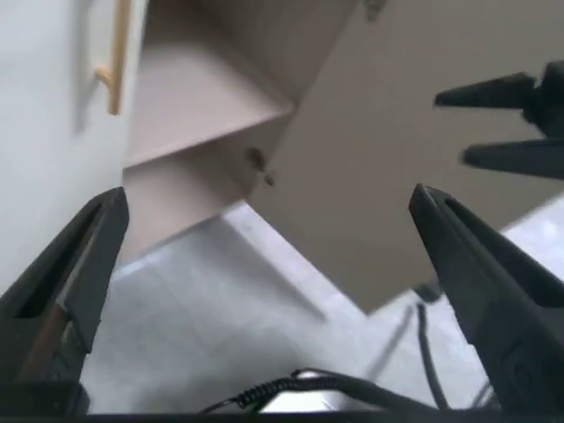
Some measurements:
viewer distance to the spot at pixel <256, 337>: 86.6 cm.
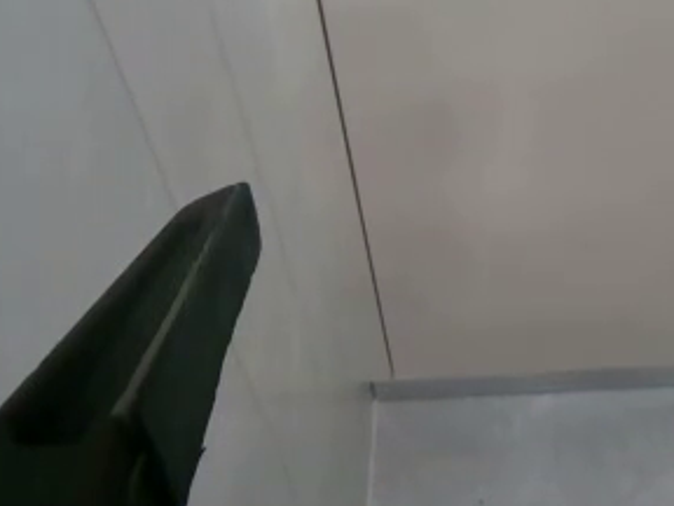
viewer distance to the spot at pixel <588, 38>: 48.5 cm.
